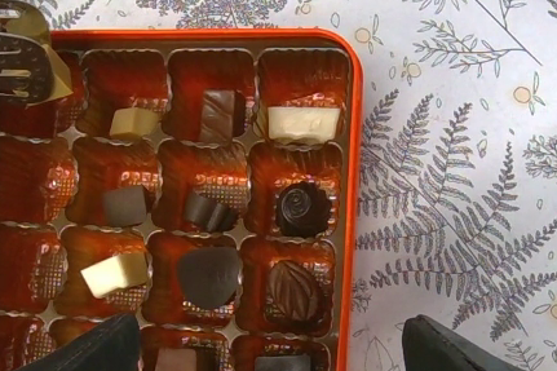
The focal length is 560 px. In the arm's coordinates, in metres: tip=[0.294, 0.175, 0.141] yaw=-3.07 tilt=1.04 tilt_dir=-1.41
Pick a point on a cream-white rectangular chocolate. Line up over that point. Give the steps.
Cream-white rectangular chocolate: at (116, 273)
Going straight down, the gripper lands at: (307, 336)
Gap right in the image ≈ -0.091 m
Gap up in the image ≈ 0.031 m
Image right, in the arm's axes = (cos(yaw), sin(yaw)) = (cos(-3.07), sin(-3.07)) = (-0.997, -0.072)
Image up, in the arm's axes = (-sin(yaw), cos(yaw)) = (0.072, -0.997)
Move = gap right * image right + gap up * image up = -0.091 * (-0.997, -0.072) + 0.031 * (0.072, -0.997) = (0.093, -0.024) m
Goal = tip + move = (0.294, 0.175) + (0.093, -0.024) = (0.387, 0.151) m
Length of the move = sqrt(0.093^2 + (-0.024)^2) = 0.096 m
Already lined up (within 0.02 m)? 0.096 >= 0.02, so no
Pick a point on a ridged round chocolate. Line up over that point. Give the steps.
Ridged round chocolate: at (296, 295)
Going straight down, the gripper lands at: (307, 336)
Gap right in the image ≈ -0.008 m
Gap up in the image ≈ 0.021 m
Image right, in the arm's axes = (cos(yaw), sin(yaw)) = (cos(-3.07), sin(-3.07)) = (-0.997, -0.072)
Image up, in the arm's axes = (-sin(yaw), cos(yaw)) = (0.072, -0.997)
Move = gap right * image right + gap up * image up = -0.008 * (-0.997, -0.072) + 0.021 * (0.072, -0.997) = (0.009, -0.020) m
Goal = tip + move = (0.294, 0.175) + (0.009, -0.020) = (0.303, 0.155) m
Length of the move = sqrt(0.009^2 + (-0.020)^2) = 0.022 m
Already lined up (within 0.02 m)? 0.022 >= 0.02, so no
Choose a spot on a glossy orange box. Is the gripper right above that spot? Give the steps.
Glossy orange box: at (151, 69)
Going straight down, the gripper lands at: (307, 336)
Gap right in the image ≈ -0.075 m
Gap up in the image ≈ 0.132 m
Image right, in the arm's axes = (cos(yaw), sin(yaw)) = (cos(-3.07), sin(-3.07)) = (-0.997, -0.072)
Image up, in the arm's axes = (-sin(yaw), cos(yaw)) = (0.072, -0.997)
Move = gap right * image right + gap up * image up = -0.075 * (-0.997, -0.072) + 0.132 * (0.072, -0.997) = (0.084, -0.126) m
Goal = tip + move = (0.294, 0.175) + (0.084, -0.126) = (0.378, 0.049) m
Length of the move = sqrt(0.084^2 + (-0.126)^2) = 0.151 m
Lined up (within 0.02 m)? 0.151 >= 0.02, so no
